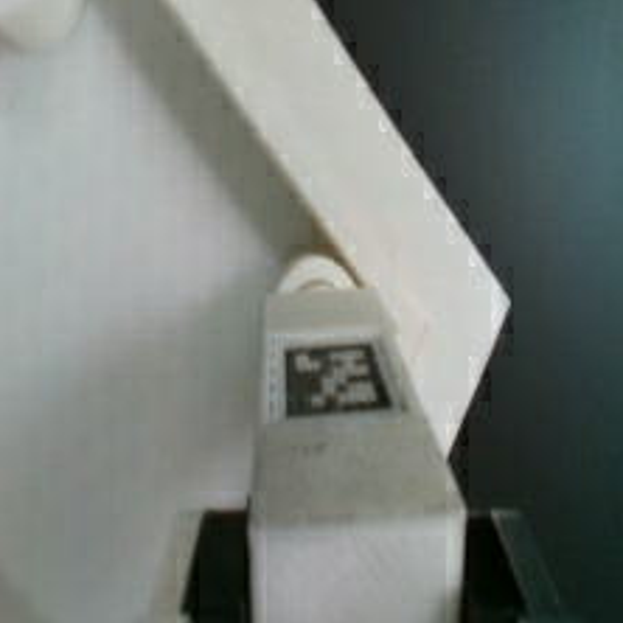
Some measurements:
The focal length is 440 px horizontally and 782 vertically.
Check whether the distance from the camera to the point @ (124, 307) exceeds 120 mm.
Yep.
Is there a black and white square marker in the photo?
Yes, there is.
How far away from the viewer does point (346, 245) sit? Answer in millimeters. A rough figure will do.
Around 136 mm.
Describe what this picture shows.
A pale gripper part with a black and white square marker reaches toward a white angled piece with a pointed corner, with a pale surface on the left and a dark area on the right.
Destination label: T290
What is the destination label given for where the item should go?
T290
I'd like to know which is nearer the camera: point (186, 181) or point (402, 385).
Point (402, 385).
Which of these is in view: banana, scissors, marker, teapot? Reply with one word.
Marker
Guess how far point (590, 239) is from the lens. Answer in millimeters. A rough figure will do.
Around 173 mm.
